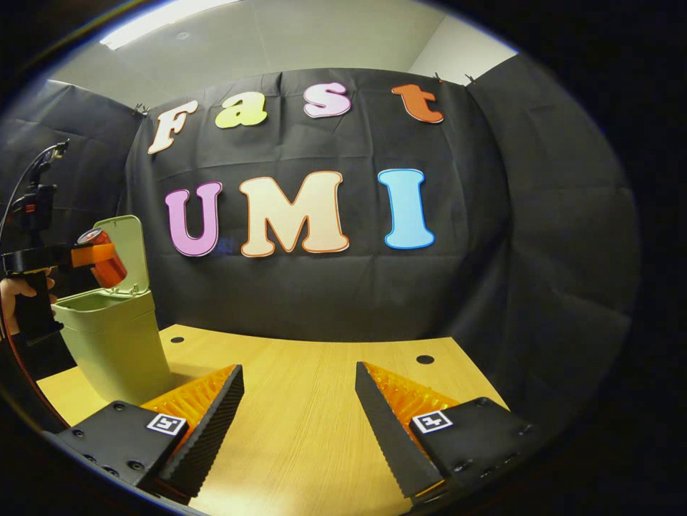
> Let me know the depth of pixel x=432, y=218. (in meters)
Approximately 0.768m.
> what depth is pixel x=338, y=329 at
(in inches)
Maybe 31.1in.
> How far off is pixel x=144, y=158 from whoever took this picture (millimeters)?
About 703mm from the camera.
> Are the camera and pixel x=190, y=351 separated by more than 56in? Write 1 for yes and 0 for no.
0
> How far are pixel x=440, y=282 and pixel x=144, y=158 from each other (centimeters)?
~147.2cm
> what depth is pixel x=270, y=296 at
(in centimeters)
Close to 77.5cm.
